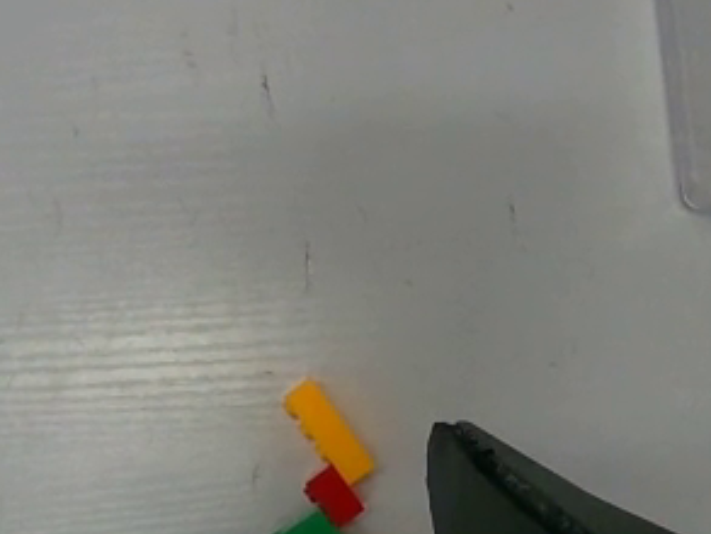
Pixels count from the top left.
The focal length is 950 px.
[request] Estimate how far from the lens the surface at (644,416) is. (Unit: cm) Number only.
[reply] 29.6
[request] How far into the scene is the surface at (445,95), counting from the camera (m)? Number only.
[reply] 0.310
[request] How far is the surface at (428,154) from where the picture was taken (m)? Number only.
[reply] 0.306
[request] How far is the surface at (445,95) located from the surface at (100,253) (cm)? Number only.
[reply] 11.9
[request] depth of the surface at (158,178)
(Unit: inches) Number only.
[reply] 11.8
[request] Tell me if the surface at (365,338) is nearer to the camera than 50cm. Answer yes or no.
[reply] Yes
